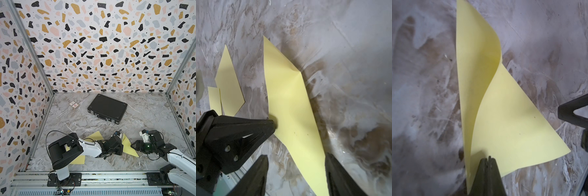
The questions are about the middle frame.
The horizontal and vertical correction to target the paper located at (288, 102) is 0.5 inches to the left and 0.7 inches up.
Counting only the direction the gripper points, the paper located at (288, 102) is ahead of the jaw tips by 2.5 inches.
